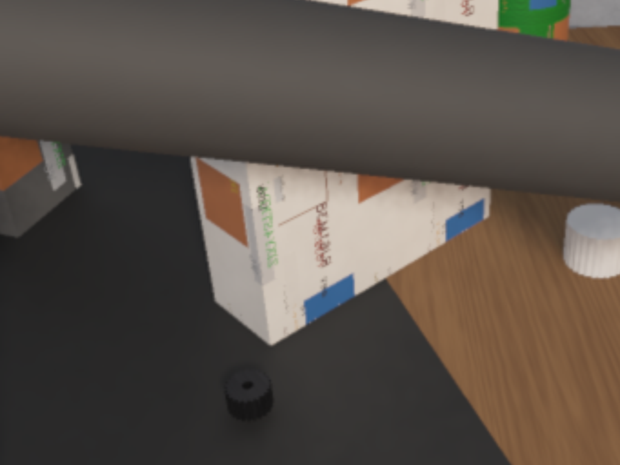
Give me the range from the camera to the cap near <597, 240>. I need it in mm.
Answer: 504
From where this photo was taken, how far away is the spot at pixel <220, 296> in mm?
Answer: 520
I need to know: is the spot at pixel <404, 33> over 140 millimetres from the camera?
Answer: yep
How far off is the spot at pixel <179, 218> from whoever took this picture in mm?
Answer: 611
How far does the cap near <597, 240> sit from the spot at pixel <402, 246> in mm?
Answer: 117
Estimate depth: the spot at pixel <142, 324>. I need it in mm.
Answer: 518
